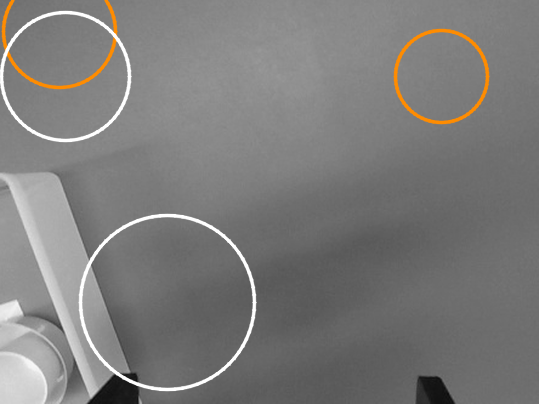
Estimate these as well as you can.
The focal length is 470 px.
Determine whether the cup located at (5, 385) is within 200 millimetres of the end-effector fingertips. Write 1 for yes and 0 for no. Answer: 0
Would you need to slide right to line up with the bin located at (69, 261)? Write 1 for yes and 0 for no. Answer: 0
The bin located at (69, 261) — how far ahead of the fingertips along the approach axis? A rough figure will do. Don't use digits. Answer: three hundred eight millimetres
